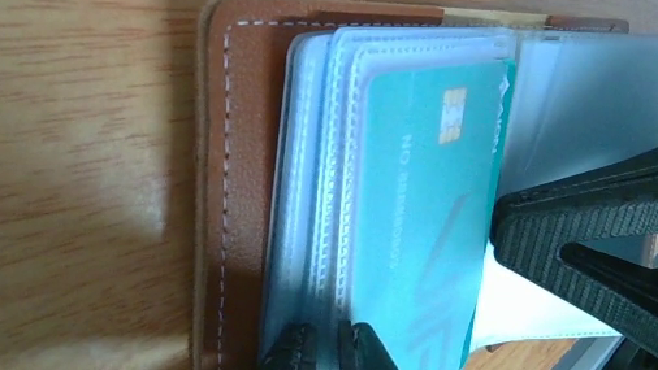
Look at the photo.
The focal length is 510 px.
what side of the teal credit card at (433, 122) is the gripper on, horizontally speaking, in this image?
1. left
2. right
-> 1. left
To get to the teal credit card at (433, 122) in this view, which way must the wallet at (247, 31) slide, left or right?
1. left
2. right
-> 2. right
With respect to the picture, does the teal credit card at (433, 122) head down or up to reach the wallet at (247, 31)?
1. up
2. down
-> 1. up
